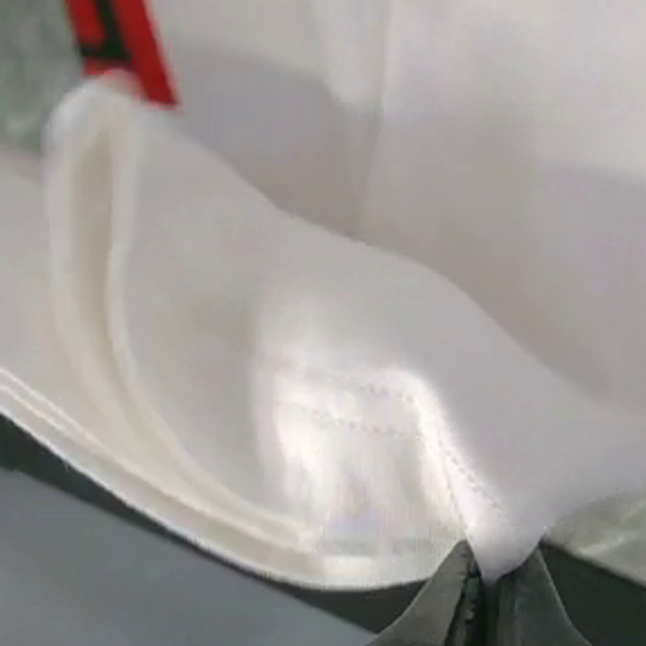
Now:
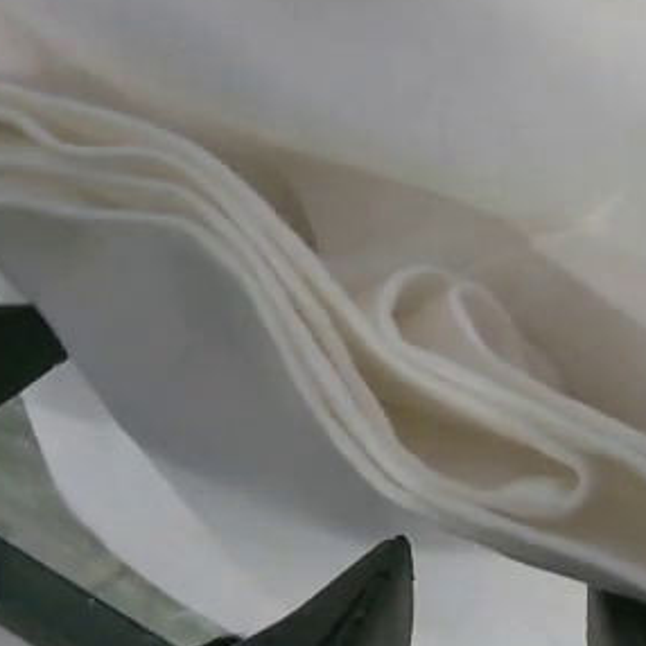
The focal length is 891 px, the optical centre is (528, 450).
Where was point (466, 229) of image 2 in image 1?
out of view
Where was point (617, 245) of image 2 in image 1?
out of view
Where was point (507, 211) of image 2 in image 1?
out of view
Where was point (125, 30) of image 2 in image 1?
out of view
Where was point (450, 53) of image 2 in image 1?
out of view
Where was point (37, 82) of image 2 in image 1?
out of view
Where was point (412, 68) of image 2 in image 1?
out of view
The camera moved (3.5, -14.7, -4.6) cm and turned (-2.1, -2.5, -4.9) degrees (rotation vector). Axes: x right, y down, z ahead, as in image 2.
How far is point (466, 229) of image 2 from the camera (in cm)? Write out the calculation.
Same point in image 1: out of view, so can't triangulate
Estimated depth: about 13.5 cm
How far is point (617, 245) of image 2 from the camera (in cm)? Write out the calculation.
Same point in image 1: out of view, so can't triangulate
Estimated depth: about 12.6 cm
